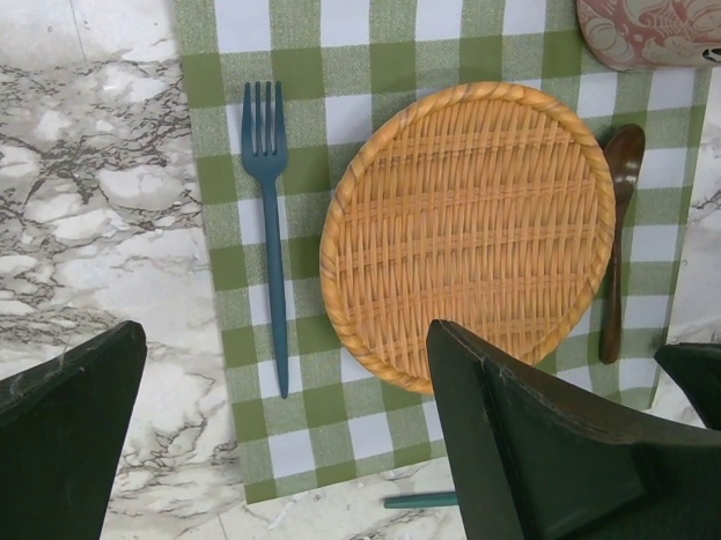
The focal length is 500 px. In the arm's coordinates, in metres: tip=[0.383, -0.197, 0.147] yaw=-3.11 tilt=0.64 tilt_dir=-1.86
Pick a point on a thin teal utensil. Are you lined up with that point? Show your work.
Thin teal utensil: at (262, 128)
Where the gripper would land if lowered vertically: (242, 242)
Offset right in the image ≈ 0.011 m
Offset up in the image ≈ 0.059 m
Image right, in the arm's axes = (cos(yaw), sin(yaw)) = (cos(-3.11), sin(-3.11)) = (-1.000, -0.032)
Image up, in the arm's axes = (-sin(yaw), cos(yaw)) = (0.032, -1.000)
Move = offset right × image right + offset up × image up = 0.011 × (-1.000, -0.032) + 0.059 × (0.032, -1.000) = (-0.009, -0.059) m
New position = tip + move = (0.383, -0.197) + (-0.009, -0.059) = (0.374, -0.256) m
Distance to move = √((-0.009)² + (-0.059)²) = 0.060 m
Lined up (within 0.02 m)? 0.060 ≥ 0.02, so no
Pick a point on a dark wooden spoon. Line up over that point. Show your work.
Dark wooden spoon: at (626, 146)
Where the gripper would land if lowered vertically: (242, 242)
Offset right in the image ≈ 0.220 m
Offset up in the image ≈ 0.049 m
Image right, in the arm's axes = (cos(yaw), sin(yaw)) = (cos(-3.11), sin(-3.11)) = (-1.000, -0.032)
Image up, in the arm's axes = (-sin(yaw), cos(yaw)) = (0.032, -1.000)
Move = offset right × image right + offset up × image up = 0.220 × (-1.000, -0.032) + 0.049 × (0.032, -1.000) = (-0.218, -0.056) m
New position = tip + move = (0.383, -0.197) + (-0.218, -0.056) = (0.165, -0.253) m
Distance to move = √((-0.218)² + (-0.056)²) = 0.225 m
Lined up already (within 0.02 m)? 0.225 ≥ 0.02, so no
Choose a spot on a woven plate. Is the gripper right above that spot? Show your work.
Woven plate: at (469, 222)
Where the gripper would land if lowered vertically: (242, 242)
Offset right in the image ≈ 0.128 m
Offset up in the image ≈ 0.007 m
Image right, in the arm's axes = (cos(yaw), sin(yaw)) = (cos(-3.11), sin(-3.11)) = (-1.000, -0.032)
Image up, in the arm's axes = (-sin(yaw), cos(yaw)) = (0.032, -1.000)
Move = offset right × image right + offset up × image up = 0.128 × (-1.000, -0.032) + 0.007 × (0.032, -1.000) = (-0.128, -0.011) m
New position = tip + move = (0.383, -0.197) + (-0.128, -0.011) = (0.255, -0.208) m
Distance to move = √((-0.128)² + (-0.011)²) = 0.128 m
Lined up (within 0.02 m)? 0.128 ≥ 0.02, so no
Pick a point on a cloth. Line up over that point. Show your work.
Cloth: at (363, 47)
Where the gripper would land if lowered vertically: (242, 242)
Offset right in the image ≈ 0.063 m
Offset up in the image ≈ 0.098 m
Image right, in the arm's axes = (cos(yaw), sin(yaw)) = (cos(-3.11), sin(-3.11)) = (-1.000, -0.032)
Image up, in the arm's axes = (-sin(yaw), cos(yaw)) = (0.032, -1.000)
Move = offset right × image right + offset up × image up = 0.063 × (-1.000, -0.032) + 0.098 × (0.032, -1.000) = (-0.060, -0.100) m
New position = tip + move = (0.383, -0.197) + (-0.060, -0.100) = (0.323, -0.297) m
Distance to move = √((-0.060)² + (-0.100)²) = 0.117 m
Lined up already (within 0.02 m)? 0.117 ≥ 0.02, so no
